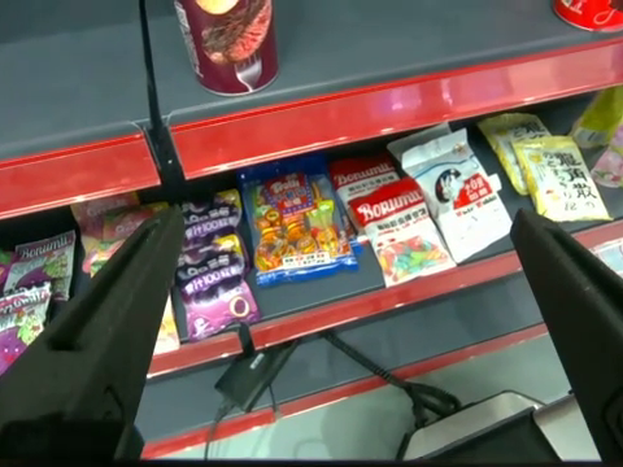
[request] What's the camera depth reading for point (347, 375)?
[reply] 40.2 inches.
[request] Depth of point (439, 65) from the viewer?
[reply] 13.3 inches.
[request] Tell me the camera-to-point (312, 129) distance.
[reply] 13.0 inches.
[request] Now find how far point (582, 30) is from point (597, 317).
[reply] 14.8 inches.
